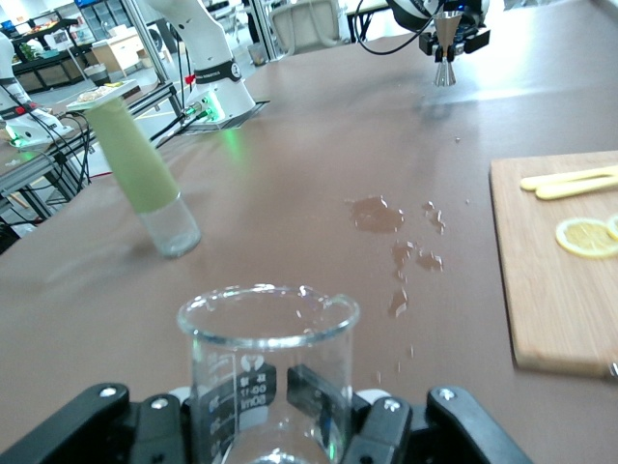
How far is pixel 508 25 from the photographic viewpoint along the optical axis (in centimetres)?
117.3

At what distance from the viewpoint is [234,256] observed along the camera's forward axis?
1.777 feet

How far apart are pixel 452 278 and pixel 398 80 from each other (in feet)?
2.460

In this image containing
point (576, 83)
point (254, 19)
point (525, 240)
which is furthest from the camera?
point (254, 19)

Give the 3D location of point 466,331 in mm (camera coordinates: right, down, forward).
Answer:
(148, 93, 354)

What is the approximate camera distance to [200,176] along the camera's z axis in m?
0.810

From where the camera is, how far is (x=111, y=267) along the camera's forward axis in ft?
1.965

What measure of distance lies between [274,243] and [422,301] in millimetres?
234

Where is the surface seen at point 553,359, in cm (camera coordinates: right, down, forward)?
(19.5, 10.1, 29.9)

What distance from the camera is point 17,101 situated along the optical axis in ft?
4.567

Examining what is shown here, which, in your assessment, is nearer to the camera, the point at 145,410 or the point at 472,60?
the point at 145,410

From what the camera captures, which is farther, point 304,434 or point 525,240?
point 525,240

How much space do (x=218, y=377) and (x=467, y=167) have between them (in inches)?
22.17

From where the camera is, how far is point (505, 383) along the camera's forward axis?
30.7cm

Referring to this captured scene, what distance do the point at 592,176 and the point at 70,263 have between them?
79.3 centimetres

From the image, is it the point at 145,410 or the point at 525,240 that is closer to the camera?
the point at 145,410

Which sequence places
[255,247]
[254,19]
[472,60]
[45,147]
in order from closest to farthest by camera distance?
[255,247]
[472,60]
[45,147]
[254,19]

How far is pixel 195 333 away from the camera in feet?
0.372

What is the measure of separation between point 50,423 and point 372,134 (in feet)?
2.432

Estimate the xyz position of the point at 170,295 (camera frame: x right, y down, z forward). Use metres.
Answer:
(-0.192, 0.084, 0.508)

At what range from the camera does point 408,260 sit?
1.476 ft

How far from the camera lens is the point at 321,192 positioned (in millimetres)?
627

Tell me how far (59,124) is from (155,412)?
1.752 metres
